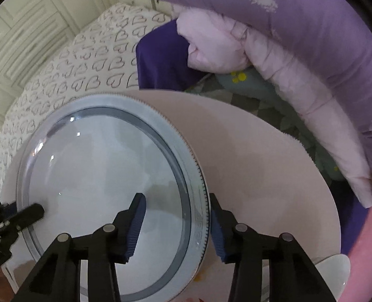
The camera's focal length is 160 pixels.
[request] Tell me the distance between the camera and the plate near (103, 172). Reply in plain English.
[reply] From the viewpoint of this photo, the plate near (103, 172) is 12.9 centimeters away.
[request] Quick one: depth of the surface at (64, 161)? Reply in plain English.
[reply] The surface at (64, 161) has a depth from the camera of 12.9 centimeters.
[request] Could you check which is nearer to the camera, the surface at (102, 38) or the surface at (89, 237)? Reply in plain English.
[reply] Between the surface at (102, 38) and the surface at (89, 237), the one closer to the camera is the surface at (89, 237).
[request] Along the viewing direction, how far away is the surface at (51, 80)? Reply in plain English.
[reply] The estimated depth of the surface at (51, 80) from the camera is 68.3 centimeters.
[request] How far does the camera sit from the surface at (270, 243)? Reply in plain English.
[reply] The camera sees the surface at (270, 243) at a depth of 6.5 centimeters.
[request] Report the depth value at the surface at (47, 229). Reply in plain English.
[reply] The surface at (47, 229) is at a depth of 11.3 centimeters.
